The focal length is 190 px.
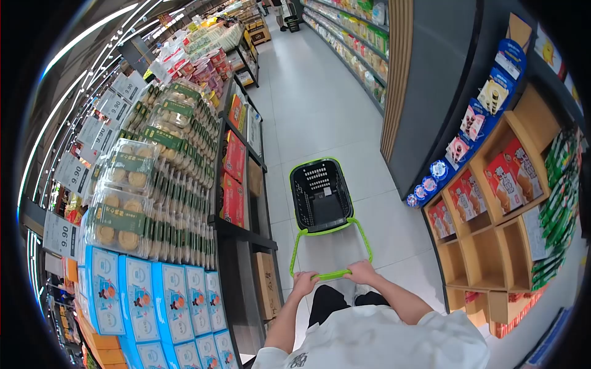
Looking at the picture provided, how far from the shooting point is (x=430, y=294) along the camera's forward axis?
4.132ft

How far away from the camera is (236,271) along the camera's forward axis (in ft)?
3.652

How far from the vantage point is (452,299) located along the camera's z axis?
1.075 m

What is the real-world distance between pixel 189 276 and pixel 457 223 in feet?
4.912

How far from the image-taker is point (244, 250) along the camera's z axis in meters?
1.161

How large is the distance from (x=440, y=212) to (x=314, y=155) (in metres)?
1.367

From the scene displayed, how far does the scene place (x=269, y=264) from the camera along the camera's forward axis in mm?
1398

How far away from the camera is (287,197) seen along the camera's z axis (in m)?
1.901

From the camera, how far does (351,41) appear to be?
6.555ft

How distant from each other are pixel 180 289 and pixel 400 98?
57.30 inches

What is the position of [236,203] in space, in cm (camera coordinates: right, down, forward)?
(-48.3, 4.7, 123.5)

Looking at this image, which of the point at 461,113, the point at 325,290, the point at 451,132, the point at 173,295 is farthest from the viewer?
the point at 325,290

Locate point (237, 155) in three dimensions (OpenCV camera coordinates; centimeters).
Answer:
(-55.4, -33.4, 140.7)

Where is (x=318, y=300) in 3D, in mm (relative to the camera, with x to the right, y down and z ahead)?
(57, 525, 852)

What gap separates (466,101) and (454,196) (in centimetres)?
72.3

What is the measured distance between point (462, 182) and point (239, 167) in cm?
157.7

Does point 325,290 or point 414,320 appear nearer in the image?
point 414,320

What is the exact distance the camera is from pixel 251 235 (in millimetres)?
1284

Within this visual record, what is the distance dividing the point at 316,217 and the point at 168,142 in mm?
1292

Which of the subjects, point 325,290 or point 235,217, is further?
point 235,217

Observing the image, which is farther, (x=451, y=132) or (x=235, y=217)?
(x=235, y=217)

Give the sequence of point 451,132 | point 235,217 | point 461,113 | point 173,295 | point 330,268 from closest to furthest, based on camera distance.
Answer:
point 173,295
point 461,113
point 451,132
point 235,217
point 330,268

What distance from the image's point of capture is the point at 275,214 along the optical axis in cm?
188.3
